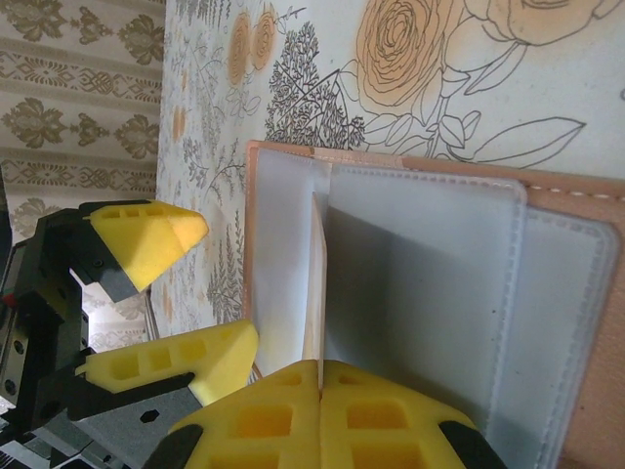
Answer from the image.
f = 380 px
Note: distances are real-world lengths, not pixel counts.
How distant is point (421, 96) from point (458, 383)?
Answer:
approx. 6.5 cm
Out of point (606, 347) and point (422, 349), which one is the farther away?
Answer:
point (422, 349)
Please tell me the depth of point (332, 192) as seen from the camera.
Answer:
approx. 12.1 cm
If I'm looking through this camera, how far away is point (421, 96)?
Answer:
approx. 9.1 cm
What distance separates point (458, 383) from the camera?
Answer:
approx. 7.8 cm
